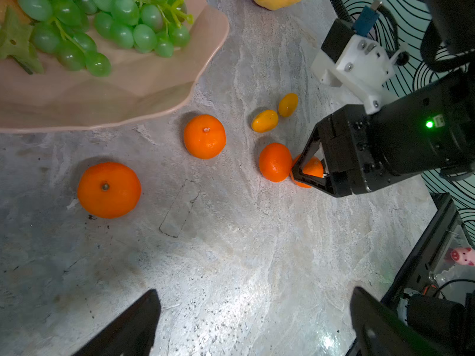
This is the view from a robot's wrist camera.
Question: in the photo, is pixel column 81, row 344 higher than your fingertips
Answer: No.

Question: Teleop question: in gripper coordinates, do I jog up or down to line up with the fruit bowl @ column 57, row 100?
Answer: Up.

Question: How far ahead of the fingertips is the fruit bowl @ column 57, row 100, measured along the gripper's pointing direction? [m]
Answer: 0.105 m.

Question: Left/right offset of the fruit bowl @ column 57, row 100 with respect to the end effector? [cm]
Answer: 15.1 cm to the left.

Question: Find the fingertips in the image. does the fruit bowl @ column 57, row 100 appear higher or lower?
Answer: Higher.

